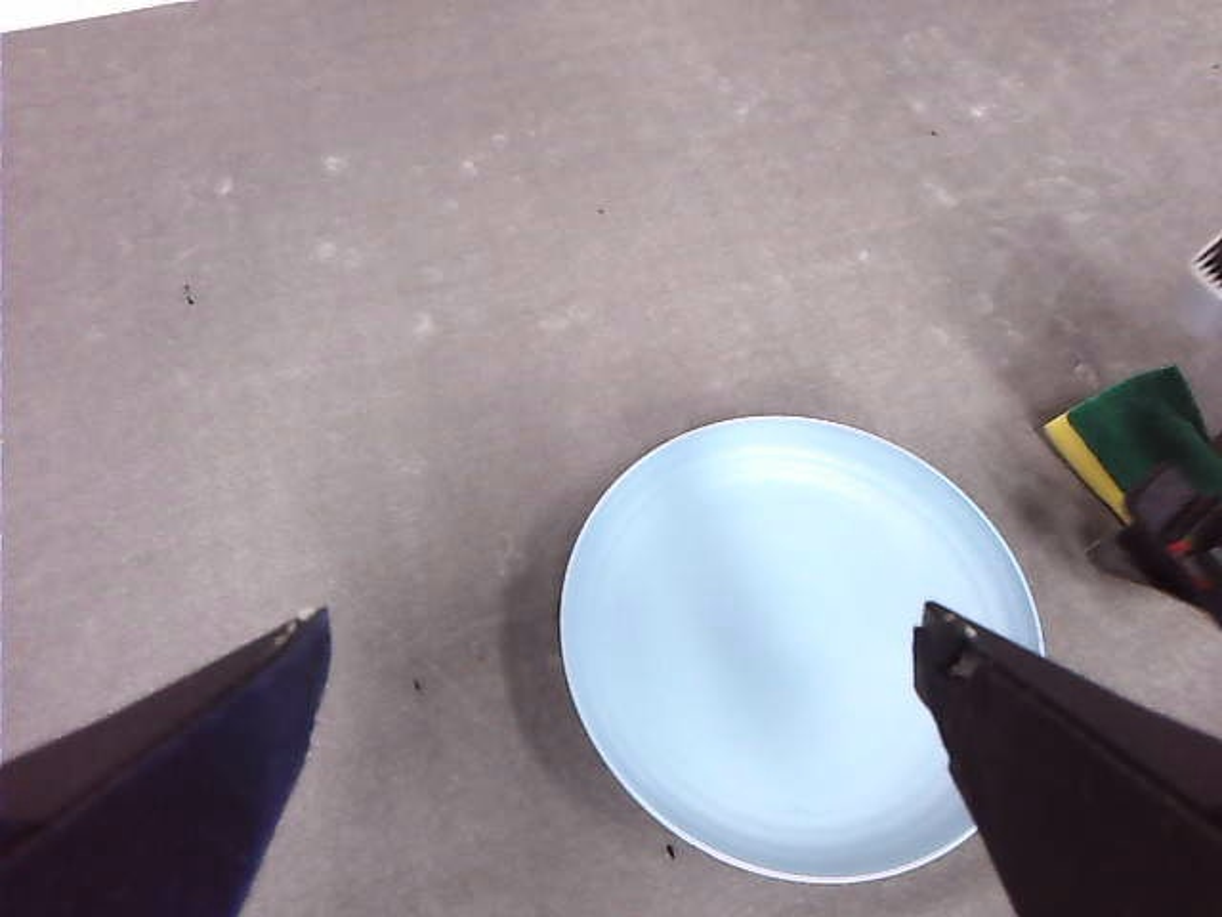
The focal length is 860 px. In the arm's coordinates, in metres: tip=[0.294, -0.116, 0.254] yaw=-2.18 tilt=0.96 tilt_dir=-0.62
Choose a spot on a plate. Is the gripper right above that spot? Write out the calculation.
Plate: at (753, 574)
Going straight down, the gripper lands at: (618, 895)
Offset right in the image ≈ 0.062 m
Offset up in the image ≈ 0.131 m
Image right, in the arm's axes = (cos(yaw), sin(yaw)) = (cos(-2.18), sin(-2.18)) = (-0.572, -0.820)
Image up, in the arm's axes = (-sin(yaw), cos(yaw)) = (0.820, -0.572)
Move = offset right × image right + offset up × image up = 0.062 × (-0.572, -0.820) + 0.131 × (0.820, -0.572) = (0.072, -0.126) m
New position = tip + move = (0.294, -0.116) + (0.072, -0.126) = (0.366, -0.242) m
Distance to move = √(0.072² + (-0.126)²) = 0.145 m
Lined up (within 0.02 m)? 0.145 ≥ 0.02, so no
